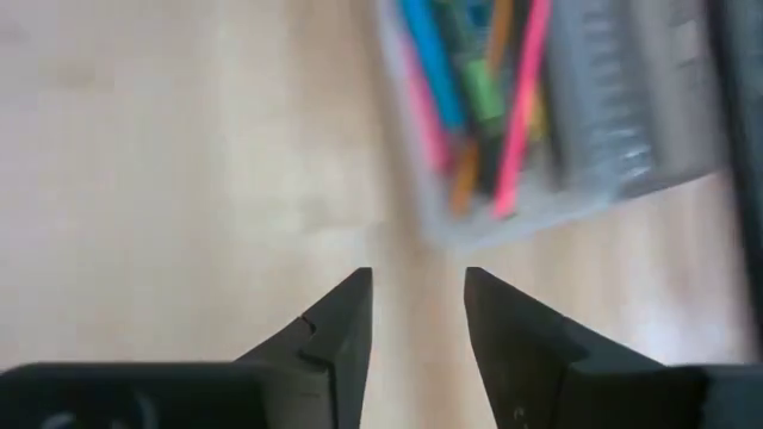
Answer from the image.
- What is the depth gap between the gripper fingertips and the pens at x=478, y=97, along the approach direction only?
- Roughly 133 millimeters ahead of the tips.
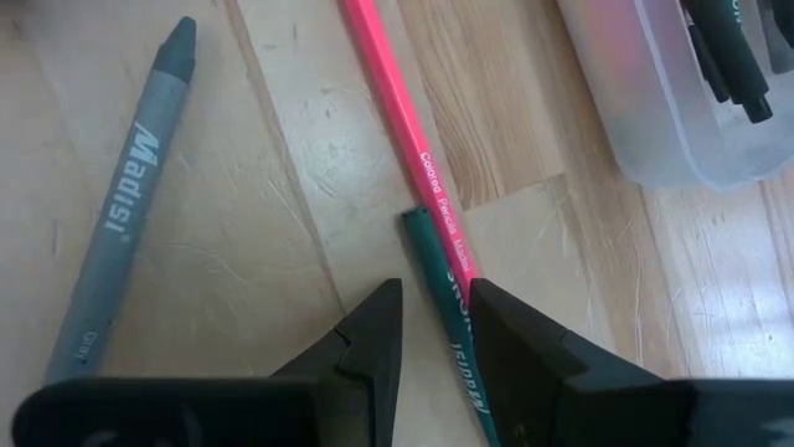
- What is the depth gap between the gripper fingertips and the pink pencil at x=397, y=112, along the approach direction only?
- Roughly 21 millimeters ahead of the tips.
